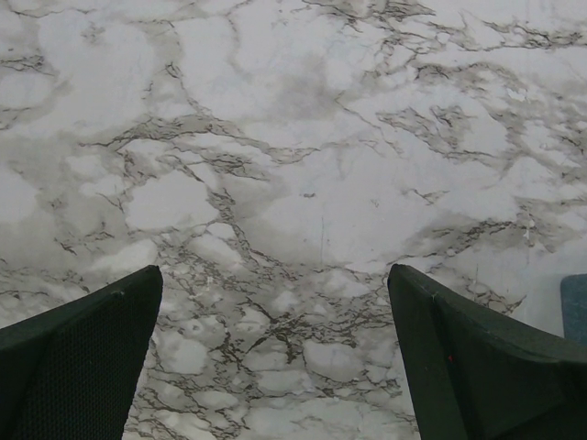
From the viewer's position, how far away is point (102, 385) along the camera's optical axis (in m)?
0.102

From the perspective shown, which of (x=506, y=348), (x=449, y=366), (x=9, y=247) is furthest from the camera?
(x=9, y=247)

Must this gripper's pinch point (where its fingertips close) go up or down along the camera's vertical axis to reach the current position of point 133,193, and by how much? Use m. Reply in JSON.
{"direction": "up", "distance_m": 0.037}

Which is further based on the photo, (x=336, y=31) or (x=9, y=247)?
(x=336, y=31)

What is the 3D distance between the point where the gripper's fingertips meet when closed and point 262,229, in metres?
0.116

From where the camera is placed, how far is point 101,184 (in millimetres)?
258

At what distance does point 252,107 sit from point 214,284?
0.408 ft

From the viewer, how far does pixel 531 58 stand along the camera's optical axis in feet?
1.015

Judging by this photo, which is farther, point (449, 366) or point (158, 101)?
point (158, 101)

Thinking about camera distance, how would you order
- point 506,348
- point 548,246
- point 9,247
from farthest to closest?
1. point 548,246
2. point 9,247
3. point 506,348

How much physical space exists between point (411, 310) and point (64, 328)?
0.320ft

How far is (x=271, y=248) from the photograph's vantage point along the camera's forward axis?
262 millimetres

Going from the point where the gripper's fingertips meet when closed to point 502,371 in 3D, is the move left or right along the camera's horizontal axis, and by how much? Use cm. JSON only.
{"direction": "right", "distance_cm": 4.5}

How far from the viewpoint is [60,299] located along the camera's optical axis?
0.798 ft

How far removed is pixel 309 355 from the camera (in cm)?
25.2

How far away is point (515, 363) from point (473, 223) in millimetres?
231

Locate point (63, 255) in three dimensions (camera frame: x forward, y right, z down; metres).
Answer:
(0.248, -0.144, 0.022)

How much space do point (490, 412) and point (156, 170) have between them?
0.238 metres

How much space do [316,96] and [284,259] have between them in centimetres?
11.9

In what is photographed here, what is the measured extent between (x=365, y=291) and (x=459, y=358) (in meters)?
0.173

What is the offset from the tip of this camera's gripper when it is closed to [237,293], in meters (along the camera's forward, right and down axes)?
(0.105, -0.029, 0.027)

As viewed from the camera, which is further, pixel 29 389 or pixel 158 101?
pixel 158 101

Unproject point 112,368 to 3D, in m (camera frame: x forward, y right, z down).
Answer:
(0.107, -0.049, 0.041)

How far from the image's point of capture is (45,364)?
7.9 centimetres

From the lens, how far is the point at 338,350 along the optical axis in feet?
0.834

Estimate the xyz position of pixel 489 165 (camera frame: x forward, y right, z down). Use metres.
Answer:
(0.289, 0.143, -0.040)

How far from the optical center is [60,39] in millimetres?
274
